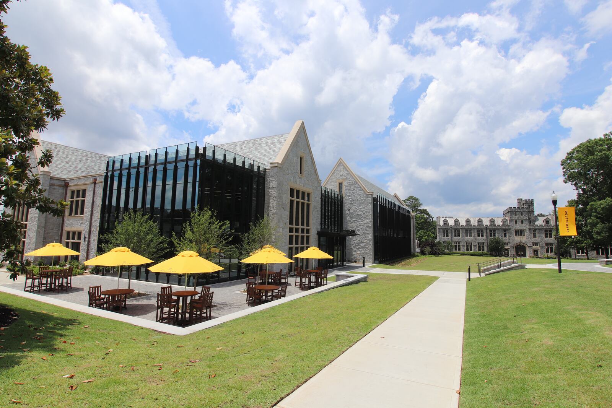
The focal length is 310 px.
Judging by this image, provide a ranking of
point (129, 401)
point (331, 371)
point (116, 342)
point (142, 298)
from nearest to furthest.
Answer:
point (129, 401), point (331, 371), point (116, 342), point (142, 298)

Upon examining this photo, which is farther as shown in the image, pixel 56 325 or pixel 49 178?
pixel 49 178

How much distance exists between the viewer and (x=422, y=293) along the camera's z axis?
16.5 m

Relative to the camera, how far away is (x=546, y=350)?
672cm

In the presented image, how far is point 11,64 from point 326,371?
11.6 m

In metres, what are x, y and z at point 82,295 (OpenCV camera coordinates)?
(-10.96, 4.49, 15.16)

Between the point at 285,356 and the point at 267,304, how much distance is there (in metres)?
5.98

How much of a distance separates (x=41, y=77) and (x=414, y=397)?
12.8 meters

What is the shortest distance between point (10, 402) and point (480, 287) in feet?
67.7

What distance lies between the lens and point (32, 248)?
1023 inches

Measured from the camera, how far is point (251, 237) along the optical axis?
71.1ft

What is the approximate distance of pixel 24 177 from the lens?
26.3ft

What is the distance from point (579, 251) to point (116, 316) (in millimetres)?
93882

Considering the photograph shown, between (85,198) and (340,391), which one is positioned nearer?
(340,391)

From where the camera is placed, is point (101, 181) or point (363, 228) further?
point (363, 228)

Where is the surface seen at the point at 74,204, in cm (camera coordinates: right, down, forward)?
(-2065, 7, 2756)

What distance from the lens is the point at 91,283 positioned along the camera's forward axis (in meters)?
19.3

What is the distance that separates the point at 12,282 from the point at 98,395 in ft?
66.8

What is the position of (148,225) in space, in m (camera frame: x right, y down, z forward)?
(-9.80, 1.34, 19.33)

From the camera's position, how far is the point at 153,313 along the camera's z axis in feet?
40.1

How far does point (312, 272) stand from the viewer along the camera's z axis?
64.9 feet

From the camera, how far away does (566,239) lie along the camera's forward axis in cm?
4703

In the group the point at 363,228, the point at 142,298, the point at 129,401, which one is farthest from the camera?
the point at 363,228
